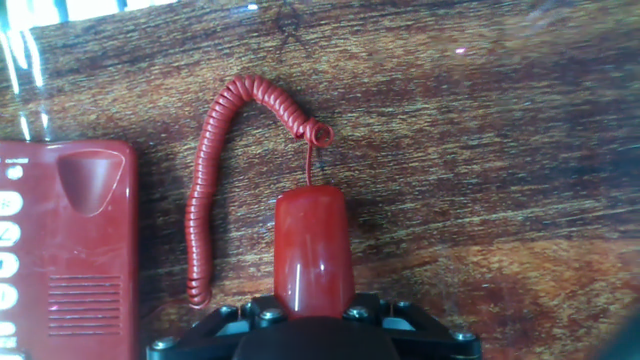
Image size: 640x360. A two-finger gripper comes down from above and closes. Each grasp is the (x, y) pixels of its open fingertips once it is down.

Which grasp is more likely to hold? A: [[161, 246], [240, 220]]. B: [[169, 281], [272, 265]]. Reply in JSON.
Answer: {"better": "A", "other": "off_balance"}

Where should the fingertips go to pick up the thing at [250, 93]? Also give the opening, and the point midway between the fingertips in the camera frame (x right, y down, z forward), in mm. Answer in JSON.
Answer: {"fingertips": [[201, 112], [317, 185]], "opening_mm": 90, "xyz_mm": [-42, -17, 299]}

